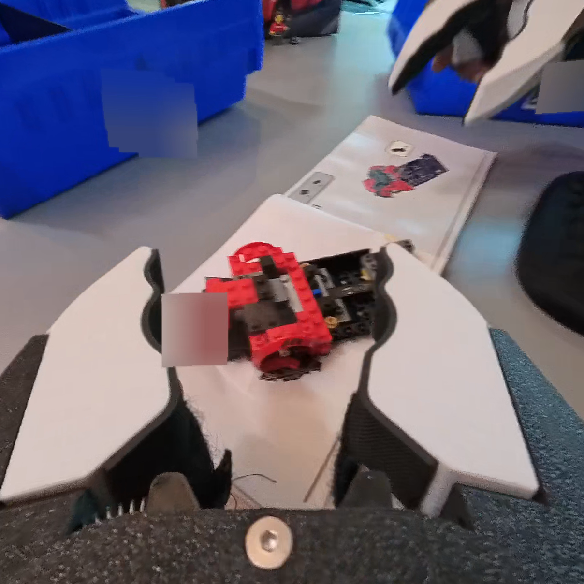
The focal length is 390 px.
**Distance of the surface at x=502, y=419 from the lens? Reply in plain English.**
The photo places the surface at x=502, y=419 at a depth of 0.072 meters.

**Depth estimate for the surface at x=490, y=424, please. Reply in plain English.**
Measured from the camera, the surface at x=490, y=424 is 0.072 meters away.

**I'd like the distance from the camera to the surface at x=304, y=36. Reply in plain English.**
The camera is separated from the surface at x=304, y=36 by 0.596 meters.

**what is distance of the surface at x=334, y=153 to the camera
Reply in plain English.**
The camera is separated from the surface at x=334, y=153 by 0.352 meters.

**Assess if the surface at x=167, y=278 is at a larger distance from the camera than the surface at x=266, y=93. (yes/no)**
No.

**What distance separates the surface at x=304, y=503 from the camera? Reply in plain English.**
Looking through the camera, the surface at x=304, y=503 is about 0.160 meters away.

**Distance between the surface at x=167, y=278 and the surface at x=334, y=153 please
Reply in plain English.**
From the surface at x=167, y=278 to the surface at x=334, y=153 it is 0.204 meters.

